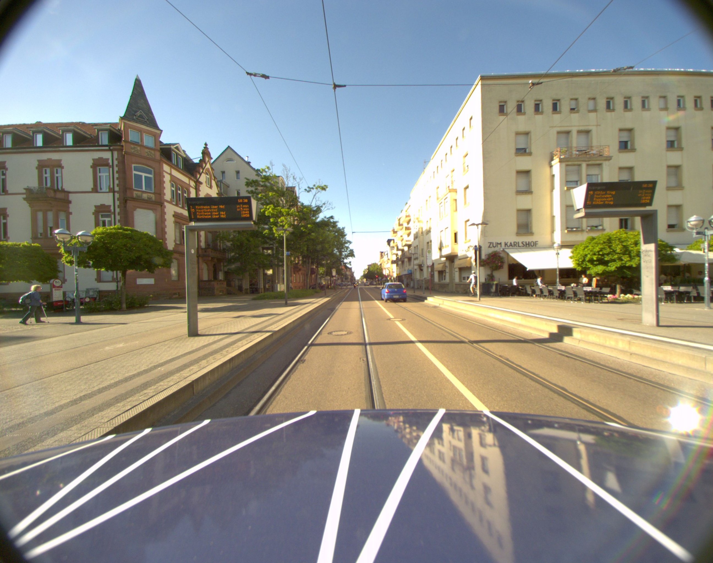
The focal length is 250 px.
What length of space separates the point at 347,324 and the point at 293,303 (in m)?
8.89

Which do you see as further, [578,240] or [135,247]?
[578,240]

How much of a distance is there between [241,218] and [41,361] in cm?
521

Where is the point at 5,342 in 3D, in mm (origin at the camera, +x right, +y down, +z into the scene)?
(-10979, 1815, 7801)

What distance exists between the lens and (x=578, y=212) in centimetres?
615

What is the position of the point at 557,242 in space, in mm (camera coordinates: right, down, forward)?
(16510, -3436, 20704)

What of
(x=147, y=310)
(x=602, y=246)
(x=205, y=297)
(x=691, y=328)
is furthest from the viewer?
(x=205, y=297)

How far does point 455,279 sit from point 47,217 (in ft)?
125

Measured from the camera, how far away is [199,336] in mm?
7101

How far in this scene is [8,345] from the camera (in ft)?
24.7

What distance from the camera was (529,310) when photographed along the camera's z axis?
10554 mm

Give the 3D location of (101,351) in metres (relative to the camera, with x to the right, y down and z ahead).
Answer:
(-6.09, 1.60, 5.95)

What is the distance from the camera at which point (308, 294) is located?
2896 centimetres

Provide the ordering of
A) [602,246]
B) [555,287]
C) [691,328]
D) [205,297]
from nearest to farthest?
[691,328] < [602,246] < [555,287] < [205,297]

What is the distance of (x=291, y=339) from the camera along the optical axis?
23.4ft

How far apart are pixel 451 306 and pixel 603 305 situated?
8451mm

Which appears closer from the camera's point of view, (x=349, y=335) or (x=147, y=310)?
(x=349, y=335)

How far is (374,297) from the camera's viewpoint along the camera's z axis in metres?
24.3

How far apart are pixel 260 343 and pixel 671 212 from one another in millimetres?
33822

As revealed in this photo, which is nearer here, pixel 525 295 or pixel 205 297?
pixel 525 295

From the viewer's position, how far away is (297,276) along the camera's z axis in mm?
49054

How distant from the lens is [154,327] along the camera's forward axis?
9607 mm

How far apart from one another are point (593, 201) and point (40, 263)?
28317 millimetres
